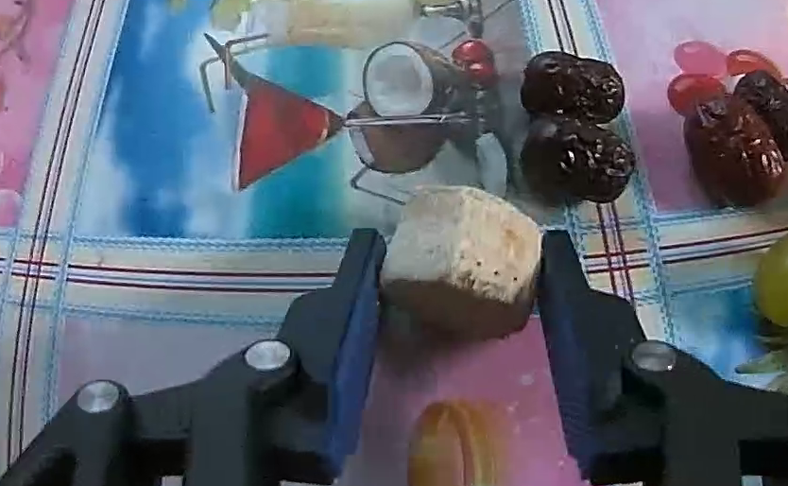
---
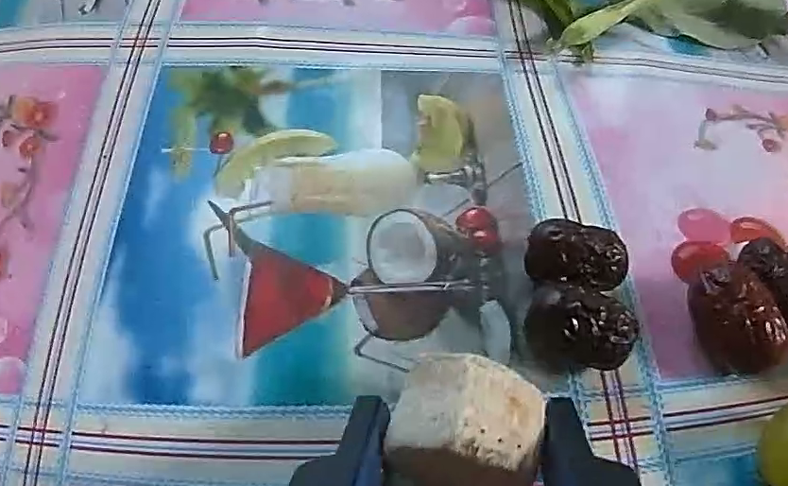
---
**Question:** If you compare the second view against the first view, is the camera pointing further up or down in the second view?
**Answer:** Up

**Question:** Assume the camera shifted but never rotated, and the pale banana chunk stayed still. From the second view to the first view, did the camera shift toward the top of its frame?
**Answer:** No

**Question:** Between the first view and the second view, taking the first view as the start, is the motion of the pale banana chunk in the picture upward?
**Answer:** No

